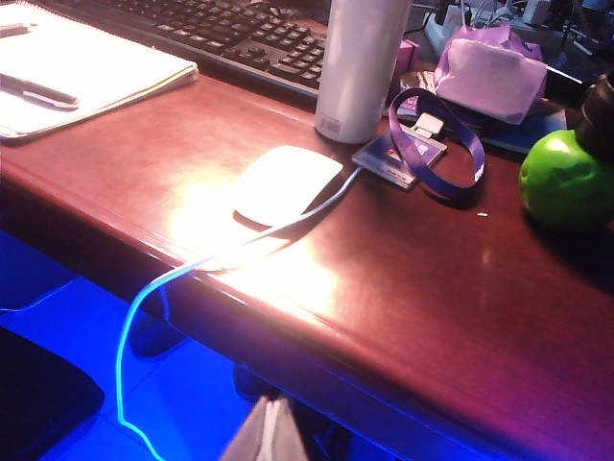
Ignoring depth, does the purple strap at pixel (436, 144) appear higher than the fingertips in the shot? yes
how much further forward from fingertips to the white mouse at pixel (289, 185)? 0.238 m
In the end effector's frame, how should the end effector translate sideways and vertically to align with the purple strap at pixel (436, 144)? right 0.129 m, down 0.058 m
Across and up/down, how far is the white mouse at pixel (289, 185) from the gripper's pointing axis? left 0.013 m, down 0.049 m
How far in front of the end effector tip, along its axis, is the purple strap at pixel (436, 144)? 0.366 m
